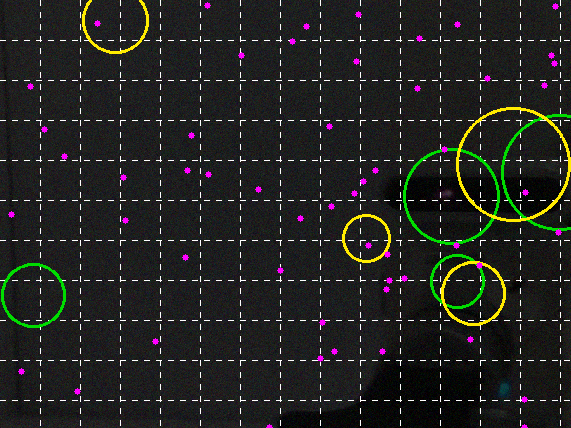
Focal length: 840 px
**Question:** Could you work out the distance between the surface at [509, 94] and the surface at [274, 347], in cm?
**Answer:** 79.3

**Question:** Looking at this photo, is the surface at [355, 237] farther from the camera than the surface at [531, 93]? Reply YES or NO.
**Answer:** NO

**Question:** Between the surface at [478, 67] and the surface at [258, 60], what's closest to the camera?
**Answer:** surface at [258, 60]

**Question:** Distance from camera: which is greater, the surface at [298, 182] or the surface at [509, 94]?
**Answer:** surface at [509, 94]

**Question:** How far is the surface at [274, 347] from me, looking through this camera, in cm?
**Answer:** 82.2

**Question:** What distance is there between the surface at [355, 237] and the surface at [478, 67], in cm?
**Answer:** 73.6

